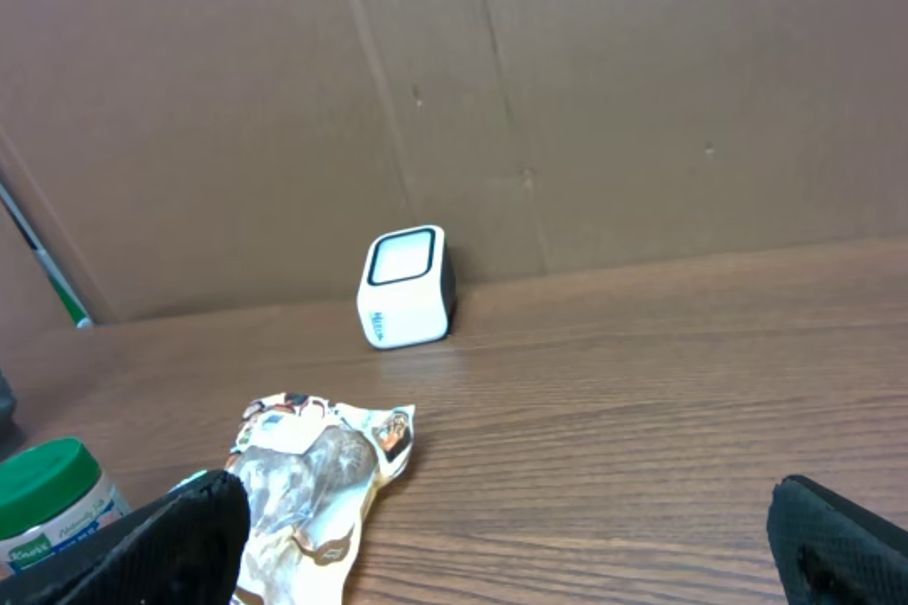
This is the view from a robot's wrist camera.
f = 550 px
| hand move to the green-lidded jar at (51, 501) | left 28.2 cm; down 17.7 cm; forward 17.5 cm |
